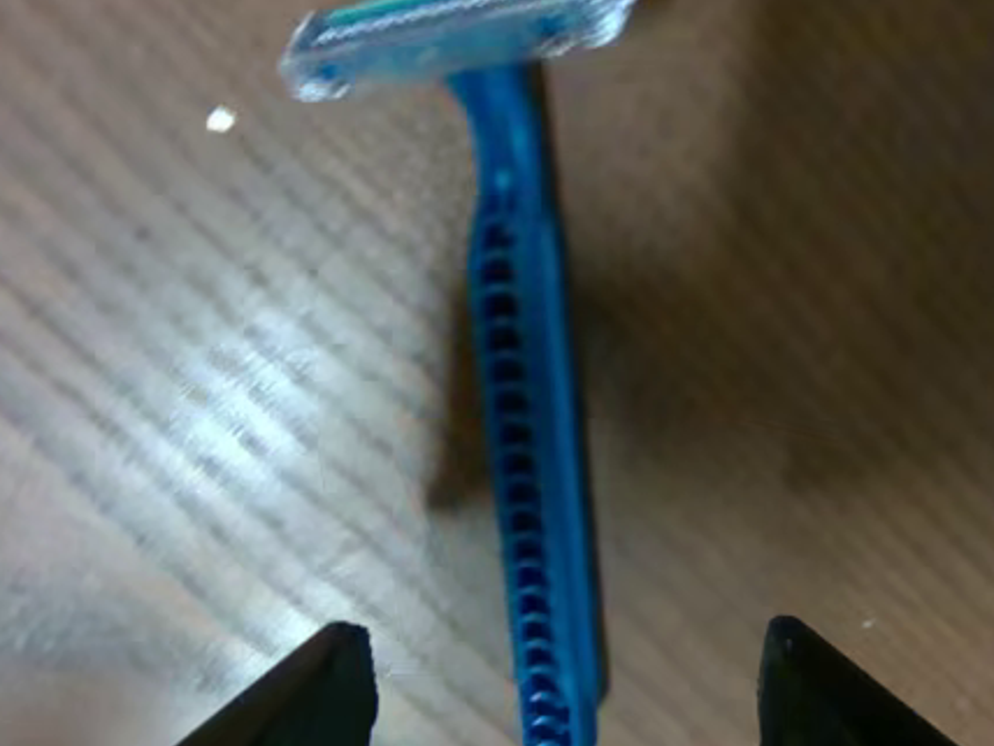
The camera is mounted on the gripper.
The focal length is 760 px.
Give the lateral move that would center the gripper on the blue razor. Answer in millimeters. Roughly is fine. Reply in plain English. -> The left/right gap between the gripper fingers and the blue razor measures 10 mm left.
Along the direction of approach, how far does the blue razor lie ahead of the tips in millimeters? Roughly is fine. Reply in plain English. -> Projected onto the approach axis, the distance from the fingertips to the blue razor comes to 32 mm.
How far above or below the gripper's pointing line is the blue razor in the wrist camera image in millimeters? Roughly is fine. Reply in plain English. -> Seen from the wrist camera, the blue razor sits off the gripper axis vertically, at 71 mm up.
